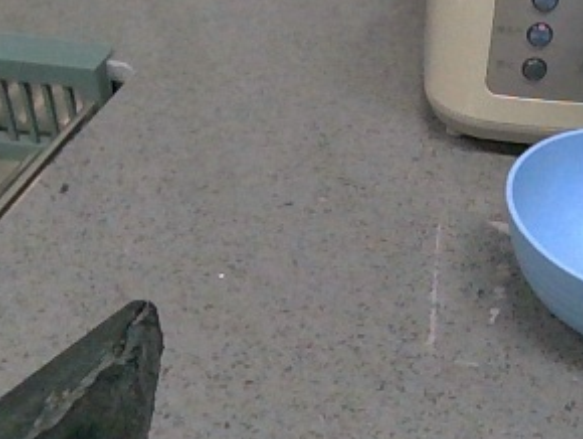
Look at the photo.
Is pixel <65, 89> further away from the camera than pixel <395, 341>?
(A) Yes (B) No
A
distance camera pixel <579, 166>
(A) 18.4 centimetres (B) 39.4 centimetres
B
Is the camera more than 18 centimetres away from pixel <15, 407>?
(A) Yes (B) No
B
